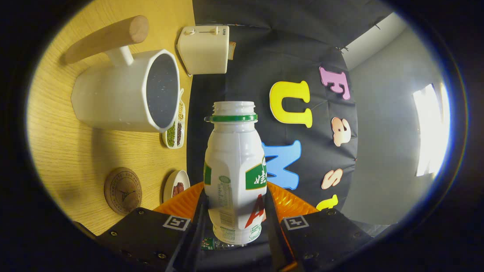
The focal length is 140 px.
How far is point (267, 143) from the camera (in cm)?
71.5
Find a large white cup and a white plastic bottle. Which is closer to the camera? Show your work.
Large white cup: at (126, 93), depth ≈ 7.1 cm
White plastic bottle: at (235, 172), depth ≈ 9.6 cm
Comparison: 7.1 < 9.6
Answer: large white cup
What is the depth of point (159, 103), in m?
0.14
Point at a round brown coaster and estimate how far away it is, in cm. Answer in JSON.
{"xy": [122, 186], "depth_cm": 13.5}
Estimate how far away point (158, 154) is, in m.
0.29
